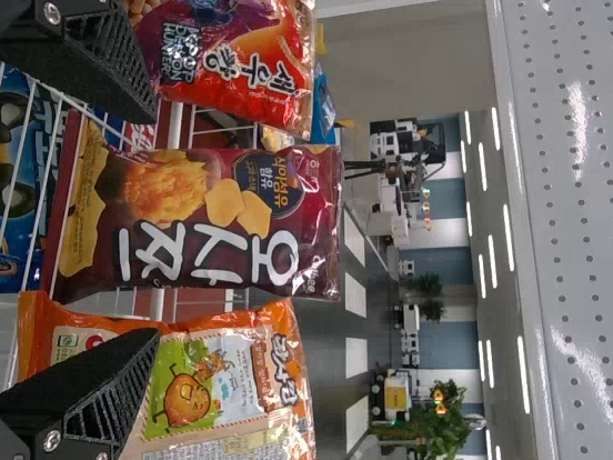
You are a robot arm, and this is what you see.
1. How far do you reckon the surface at (599, 397) is from the maroon bag @ (201, 222) (millimetres)? Leave out the unit.
337
2. Let me know the depth of the maroon bag @ (201, 222). (Unit: millimetres) Leave out the unit.
357
3. What distance is the surface at (399, 35) from the camera at (millimetres)? Leave out the unit.
1907
4. Depth check: which is nearer the camera, the surface at (47, 126) or the surface at (27, 339)?
surface at (27, 339)
5. Tell me how far into the scene the surface at (168, 279) sits, measured from the camera. (Unit: millimetres) Leave out the unit.
355
6. Camera distance of the surface at (599, 397) (millimetres)? Leave out the unit.
321
7. So is the surface at (282, 376) further from the camera than 160 millimetres, would you say? True or false?
true
8. How far off is the surface at (575, 437) from whoever took this picture (millimetres)? Leave out the unit.
319
